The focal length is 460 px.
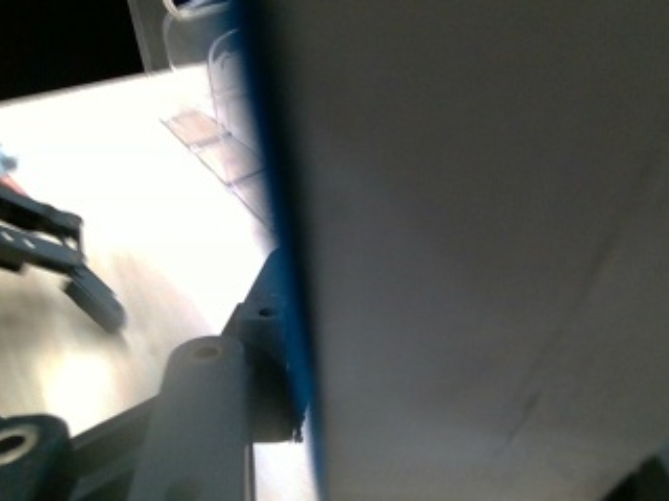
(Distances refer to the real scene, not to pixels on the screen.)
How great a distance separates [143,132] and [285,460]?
36.9 cm

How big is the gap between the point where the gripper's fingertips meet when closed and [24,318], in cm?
27.5

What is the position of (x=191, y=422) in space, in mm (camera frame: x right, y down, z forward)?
(-20, 24, 64)

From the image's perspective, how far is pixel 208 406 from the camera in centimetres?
6.7

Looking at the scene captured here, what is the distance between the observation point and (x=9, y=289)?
30.9 centimetres

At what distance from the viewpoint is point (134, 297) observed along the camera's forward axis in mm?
300

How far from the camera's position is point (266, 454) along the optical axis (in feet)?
0.737

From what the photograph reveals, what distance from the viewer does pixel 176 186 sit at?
393mm

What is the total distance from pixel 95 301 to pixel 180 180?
6.41 inches

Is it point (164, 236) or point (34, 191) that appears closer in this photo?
point (164, 236)

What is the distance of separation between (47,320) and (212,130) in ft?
0.819

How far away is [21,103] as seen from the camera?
0.516m

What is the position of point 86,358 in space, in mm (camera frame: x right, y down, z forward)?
(-142, 62, 267)

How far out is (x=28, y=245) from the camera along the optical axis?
24.8cm

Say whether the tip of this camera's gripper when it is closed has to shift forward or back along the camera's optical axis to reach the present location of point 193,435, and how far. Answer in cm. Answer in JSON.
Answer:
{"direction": "back", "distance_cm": 5.0}

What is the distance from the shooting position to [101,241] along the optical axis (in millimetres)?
343

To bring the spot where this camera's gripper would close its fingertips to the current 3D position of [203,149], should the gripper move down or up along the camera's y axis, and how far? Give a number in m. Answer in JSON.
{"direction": "up", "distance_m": 0.103}

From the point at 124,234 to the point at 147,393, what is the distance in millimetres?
144

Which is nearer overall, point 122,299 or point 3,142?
point 122,299

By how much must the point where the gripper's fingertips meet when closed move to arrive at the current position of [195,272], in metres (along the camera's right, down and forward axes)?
(-0.109, 0.009, 0.205)

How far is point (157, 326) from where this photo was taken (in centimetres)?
28.3

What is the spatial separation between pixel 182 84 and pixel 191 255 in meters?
0.311

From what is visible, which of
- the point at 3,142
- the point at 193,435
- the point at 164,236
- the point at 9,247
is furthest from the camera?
the point at 3,142

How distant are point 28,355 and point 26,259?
0.197 ft

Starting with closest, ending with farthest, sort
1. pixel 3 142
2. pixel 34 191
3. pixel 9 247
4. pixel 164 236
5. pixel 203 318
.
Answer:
pixel 9 247 → pixel 203 318 → pixel 164 236 → pixel 34 191 → pixel 3 142

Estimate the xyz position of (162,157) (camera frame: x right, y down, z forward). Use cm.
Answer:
(-15.9, -8.7, 43.0)

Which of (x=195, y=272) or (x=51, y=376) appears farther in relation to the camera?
(x=195, y=272)
